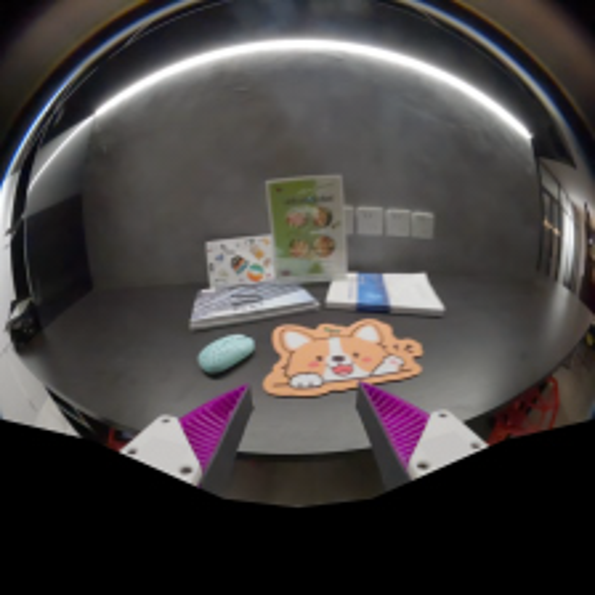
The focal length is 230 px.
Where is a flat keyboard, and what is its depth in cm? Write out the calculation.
Position in the image: (251, 306)
Opposite edges: (193, 311), (311, 295)
Size in the image = √((311 − 193)² + (311 − 295)²) = 119 px
Real size ≈ 30.4 cm
Distance = focal length × real size ÷ size in the image = 230 × 30.4 ÷ 119 = 58.8 cm
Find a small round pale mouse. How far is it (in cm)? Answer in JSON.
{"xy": [227, 351], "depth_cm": 35.8}
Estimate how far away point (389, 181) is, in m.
0.650
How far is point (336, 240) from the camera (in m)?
0.654
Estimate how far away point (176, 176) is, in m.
0.634
